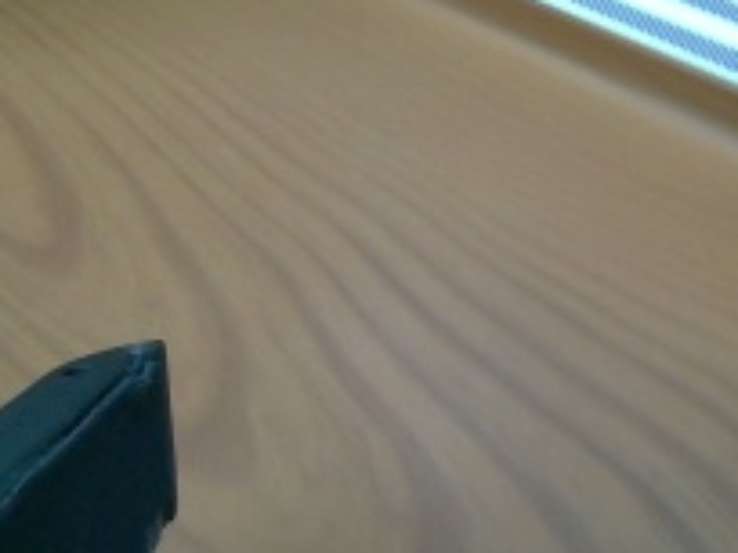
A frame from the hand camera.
Is pixel (707, 189) less than 9 centimeters away from where the picture was taken? True or false?
False.
Next: pixel (692, 110) or pixel (88, 128), which is closer to the camera?
pixel (692, 110)
What distance is pixel (320, 160) from the camera at in centimetres? Roughly is fine.
21
Quick one: pixel (160, 363) or pixel (703, 525), which is farther out from the camera?
pixel (703, 525)
